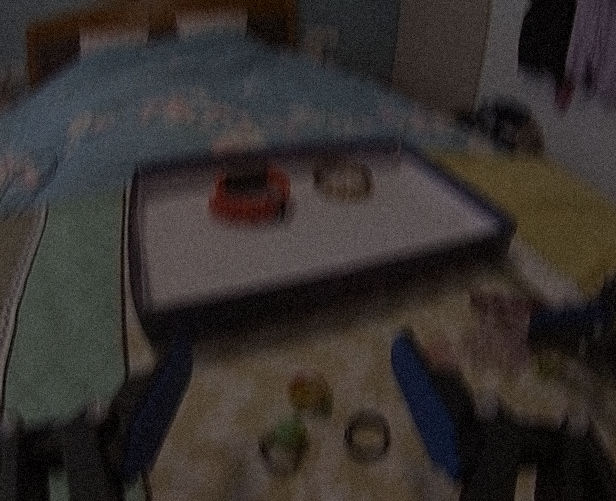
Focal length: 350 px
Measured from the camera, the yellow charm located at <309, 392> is 16cm away.
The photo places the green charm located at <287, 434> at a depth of 14cm.
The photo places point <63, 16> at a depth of 135cm.
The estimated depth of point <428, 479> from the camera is 13cm.
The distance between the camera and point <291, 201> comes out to 31cm.
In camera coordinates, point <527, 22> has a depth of 119cm.
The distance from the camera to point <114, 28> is 153cm.
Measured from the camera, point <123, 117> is 61cm away.
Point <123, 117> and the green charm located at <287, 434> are 71cm apart.
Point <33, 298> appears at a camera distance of 18cm.
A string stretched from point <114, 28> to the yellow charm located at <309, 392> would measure 228cm.
